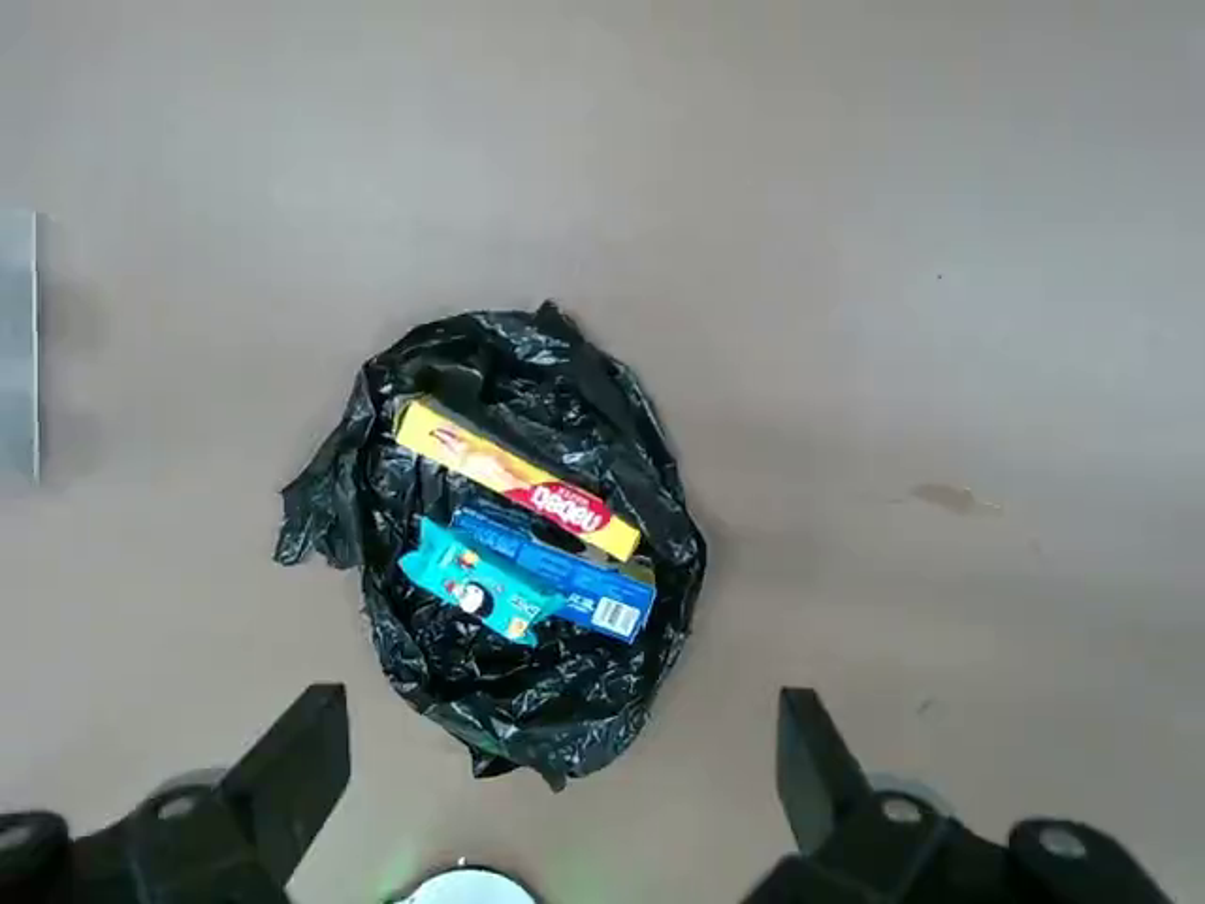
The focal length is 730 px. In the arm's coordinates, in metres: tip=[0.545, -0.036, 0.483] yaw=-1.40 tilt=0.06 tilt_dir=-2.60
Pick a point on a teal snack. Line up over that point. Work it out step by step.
Teal snack: pixel (475, 582)
Going straight down, the gripper lands at: (592, 434)
Error right in the image ≈ -0.092 m
Error up in the image ≈ -0.116 m
Image right, in the arm's axes = (cos(yaw), sin(yaw)) = (cos(-1.40), sin(-1.40)) = (0.170, -0.985)
Image up, in the arm's axes = (-sin(yaw), cos(yaw)) = (0.985, 0.170)
Move = error right · image right + error up · image up = -0.092 · (0.170, -0.985) + (-0.116) · (0.985, 0.170) = (-0.130, 0.071) m
New position = tip + move = (0.545, -0.036) + (-0.130, 0.071) = (0.415, 0.035) m
Distance to move = √((-0.130)² + 0.071²) = 0.148 m
Lined up before moving (within 0.02 m)? 0.148 ≥ 0.02, so no
